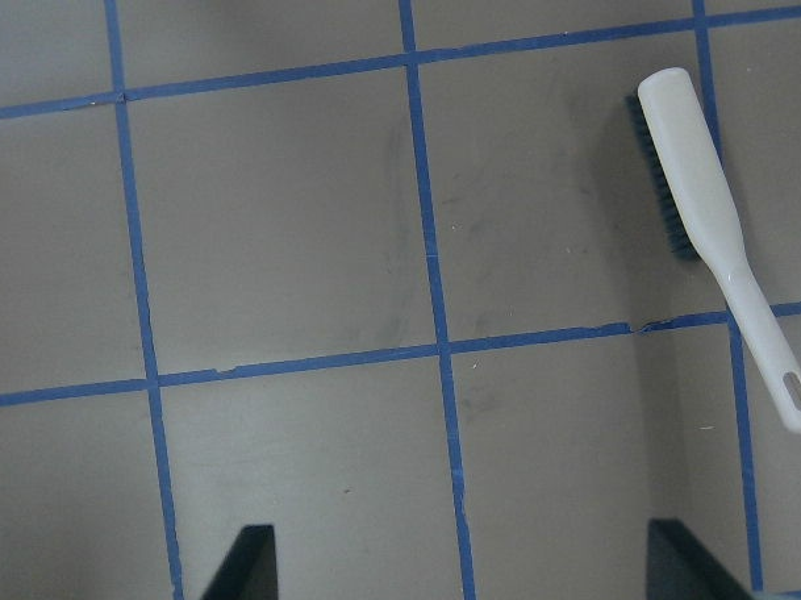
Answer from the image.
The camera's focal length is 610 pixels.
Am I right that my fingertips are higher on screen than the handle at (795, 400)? no
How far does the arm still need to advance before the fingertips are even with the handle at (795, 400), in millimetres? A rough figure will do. ~253 mm
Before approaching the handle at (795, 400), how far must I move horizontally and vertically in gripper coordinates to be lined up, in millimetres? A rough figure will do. right 245 mm; down 25 mm
